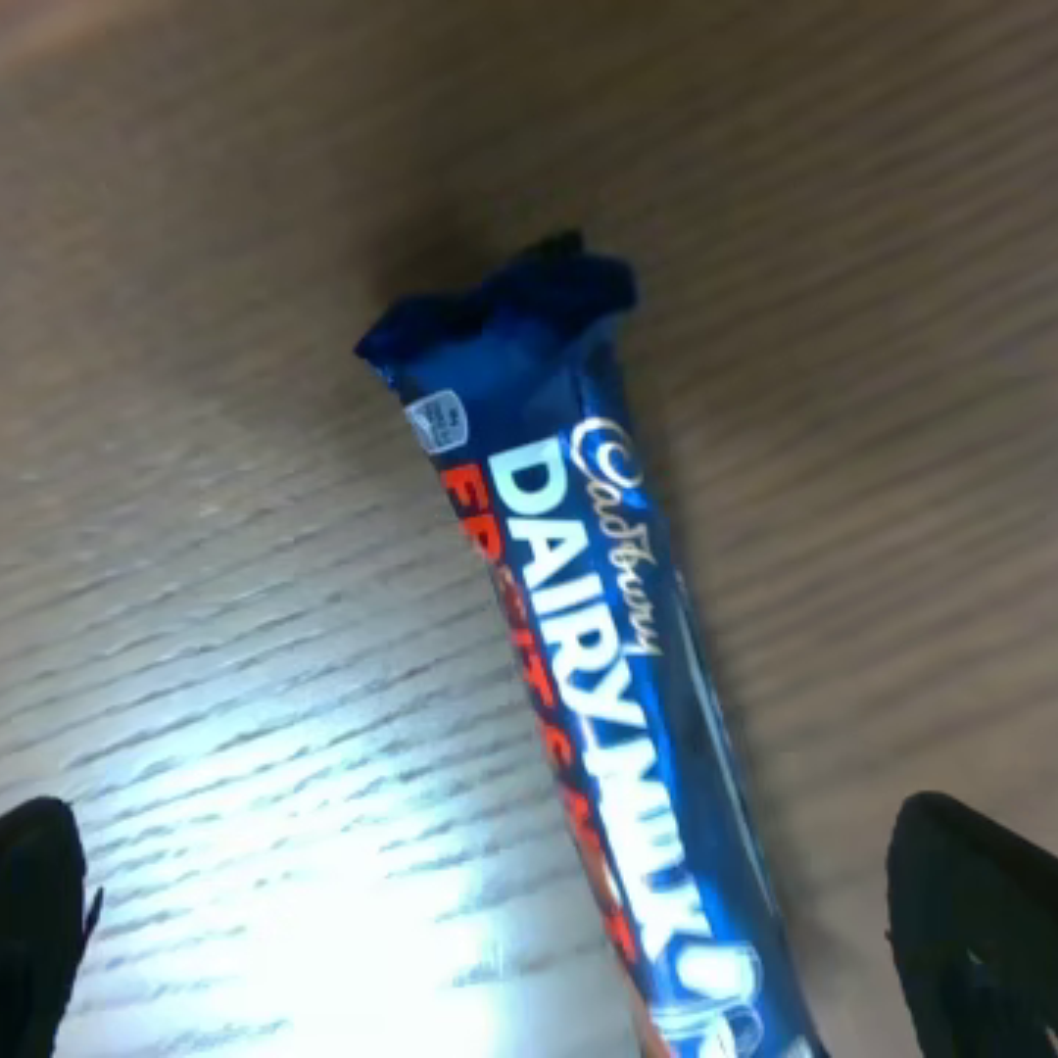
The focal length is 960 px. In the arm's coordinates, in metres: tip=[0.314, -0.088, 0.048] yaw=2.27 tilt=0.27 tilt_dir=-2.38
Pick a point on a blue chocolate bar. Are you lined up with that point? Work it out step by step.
Blue chocolate bar: pixel (492, 354)
Spot straight below the gripper: (481, 684)
Error right in the picture ≈ 0.001 m
Error up in the picture ≈ 0.051 m
Picture right, in the arm's axes = (cos(yaw), sin(yaw)) = (cos(2.27), sin(2.27)) = (-0.644, 0.765)
Picture up, in the arm's axes = (-sin(yaw), cos(yaw)) = (-0.765, -0.644)
Move = error right * picture right + error up * picture up = 0.001 * (-0.644, 0.765) + 0.051 * (-0.765, -0.644) = (-0.040, -0.032) m
Target = tip + move = (0.314, -0.088) + (-0.040, -0.032) = (0.274, -0.120) m
Distance to move = sqrt((-0.040)^2 + (-0.032)^2) = 0.051 m
Lined up (within 0.02 m)? 0.051 >= 0.02, so no
